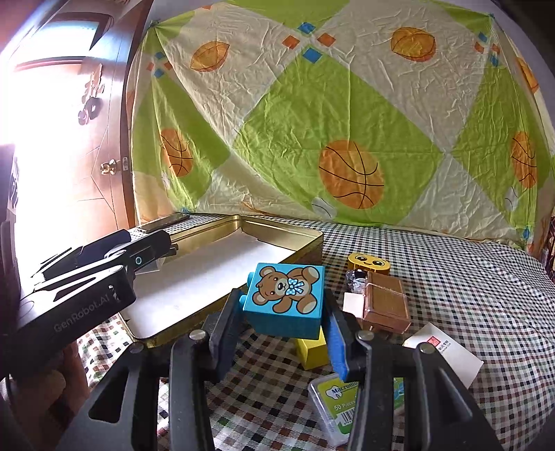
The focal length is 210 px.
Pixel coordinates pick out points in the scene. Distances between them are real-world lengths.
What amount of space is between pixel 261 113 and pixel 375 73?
29.8 cm

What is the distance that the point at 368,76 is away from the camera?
0.350m

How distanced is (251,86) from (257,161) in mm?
205

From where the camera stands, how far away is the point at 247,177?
1.819ft

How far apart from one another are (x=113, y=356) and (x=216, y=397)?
0.115m

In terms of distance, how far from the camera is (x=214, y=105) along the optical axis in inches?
18.93

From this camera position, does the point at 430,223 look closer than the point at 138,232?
Yes

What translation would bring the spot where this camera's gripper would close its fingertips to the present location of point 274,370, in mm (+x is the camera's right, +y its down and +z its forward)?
(-6, 72, 23)

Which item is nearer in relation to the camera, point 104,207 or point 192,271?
point 192,271

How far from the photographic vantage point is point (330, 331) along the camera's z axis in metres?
0.086

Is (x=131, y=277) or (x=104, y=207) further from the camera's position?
(x=104, y=207)

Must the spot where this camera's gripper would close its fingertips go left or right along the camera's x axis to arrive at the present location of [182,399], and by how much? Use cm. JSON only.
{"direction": "left", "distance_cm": 2.8}

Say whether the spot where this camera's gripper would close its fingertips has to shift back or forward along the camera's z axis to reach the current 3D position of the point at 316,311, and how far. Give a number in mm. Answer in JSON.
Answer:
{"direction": "back", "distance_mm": 39}

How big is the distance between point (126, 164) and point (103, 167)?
10.6 centimetres

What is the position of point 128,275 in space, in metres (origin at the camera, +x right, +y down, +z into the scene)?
(-0.075, 0.018, 0.086)

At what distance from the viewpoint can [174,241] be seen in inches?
12.64

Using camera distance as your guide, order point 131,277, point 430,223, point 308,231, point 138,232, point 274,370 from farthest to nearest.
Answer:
point 138,232
point 430,223
point 308,231
point 274,370
point 131,277

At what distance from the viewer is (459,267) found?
0.949 feet

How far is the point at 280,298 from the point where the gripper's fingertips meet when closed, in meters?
0.031

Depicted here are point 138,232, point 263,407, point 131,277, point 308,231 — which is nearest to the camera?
point 131,277

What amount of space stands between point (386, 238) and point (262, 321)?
1.347 ft

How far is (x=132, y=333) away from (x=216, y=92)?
1.930ft

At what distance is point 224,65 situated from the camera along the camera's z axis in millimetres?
428

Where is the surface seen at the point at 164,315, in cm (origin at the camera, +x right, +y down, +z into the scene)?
(-12.6, 8.4, 19.8)

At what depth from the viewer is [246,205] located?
1.921 feet

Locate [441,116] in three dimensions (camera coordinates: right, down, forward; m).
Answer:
(0.371, -0.284, 0.323)

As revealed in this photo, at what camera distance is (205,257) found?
0.337 meters
